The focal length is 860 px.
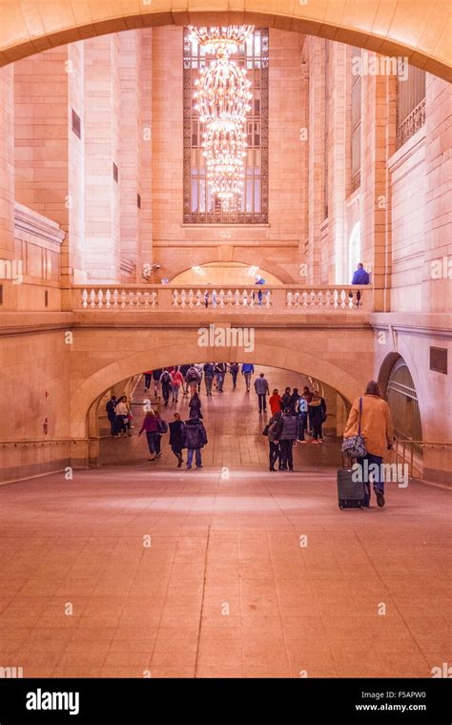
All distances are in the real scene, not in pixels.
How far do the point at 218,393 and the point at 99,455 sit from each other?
30.3 ft

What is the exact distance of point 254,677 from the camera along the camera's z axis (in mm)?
4133

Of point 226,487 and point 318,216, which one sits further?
point 318,216

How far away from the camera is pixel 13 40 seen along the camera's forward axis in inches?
281

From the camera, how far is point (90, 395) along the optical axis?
1856 cm

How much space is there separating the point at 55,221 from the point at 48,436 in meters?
4.66

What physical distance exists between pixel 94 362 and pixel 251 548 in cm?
1244

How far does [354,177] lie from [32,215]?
442 inches

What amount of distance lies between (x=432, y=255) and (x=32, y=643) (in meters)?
10.1

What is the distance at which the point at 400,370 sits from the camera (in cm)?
1638

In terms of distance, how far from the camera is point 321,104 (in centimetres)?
2902

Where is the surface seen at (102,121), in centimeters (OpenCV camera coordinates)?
(-342, -667, 2383)

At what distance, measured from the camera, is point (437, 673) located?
423 centimetres

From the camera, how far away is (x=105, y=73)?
23719 millimetres

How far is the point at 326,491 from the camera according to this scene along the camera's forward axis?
1115 centimetres

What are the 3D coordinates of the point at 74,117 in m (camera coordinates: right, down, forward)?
(-3.35, -5.41, 19.05)

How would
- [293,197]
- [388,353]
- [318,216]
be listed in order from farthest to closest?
[293,197] → [318,216] → [388,353]

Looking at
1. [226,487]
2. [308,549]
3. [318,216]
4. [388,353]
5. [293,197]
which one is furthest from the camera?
[293,197]

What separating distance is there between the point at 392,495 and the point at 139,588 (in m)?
5.55

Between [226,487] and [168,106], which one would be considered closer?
[226,487]

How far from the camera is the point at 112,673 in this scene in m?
4.20

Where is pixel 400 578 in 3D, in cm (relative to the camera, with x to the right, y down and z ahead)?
(115, 143, 568)

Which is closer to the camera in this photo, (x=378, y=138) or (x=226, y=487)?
(x=226, y=487)
